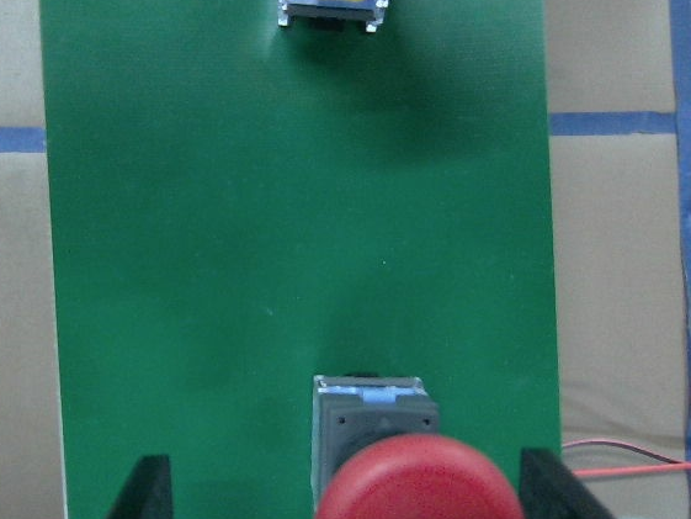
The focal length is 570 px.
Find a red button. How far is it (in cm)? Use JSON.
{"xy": [415, 492], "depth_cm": 11.8}
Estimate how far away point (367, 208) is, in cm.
16.6
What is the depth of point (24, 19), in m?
0.229
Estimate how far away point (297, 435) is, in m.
0.165
